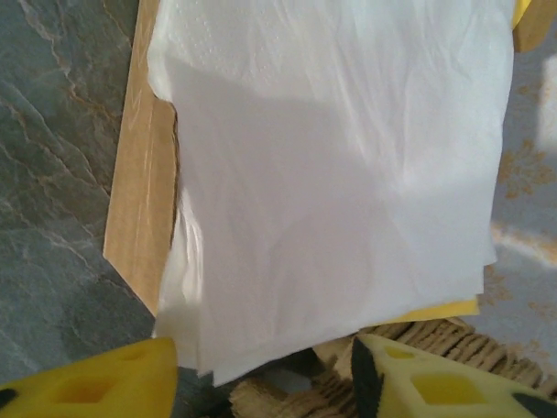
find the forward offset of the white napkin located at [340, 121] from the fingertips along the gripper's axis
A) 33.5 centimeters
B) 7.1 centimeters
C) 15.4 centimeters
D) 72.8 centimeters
B
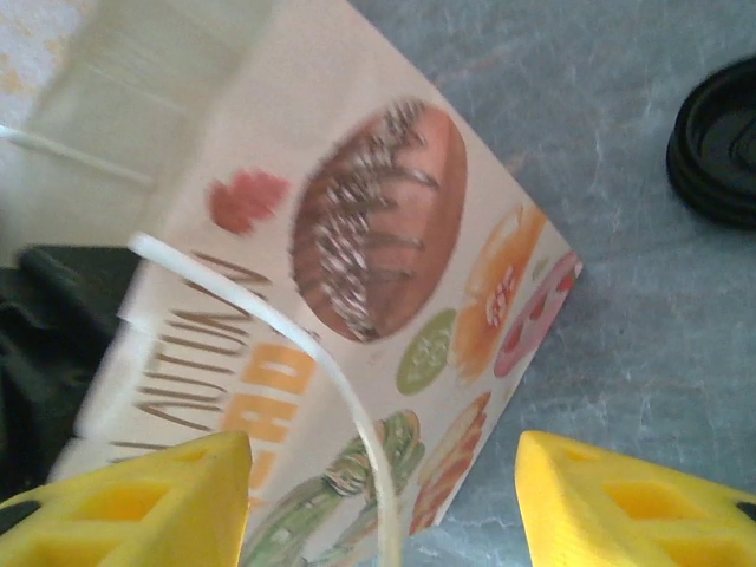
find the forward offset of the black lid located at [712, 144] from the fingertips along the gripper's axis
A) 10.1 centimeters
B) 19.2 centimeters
B
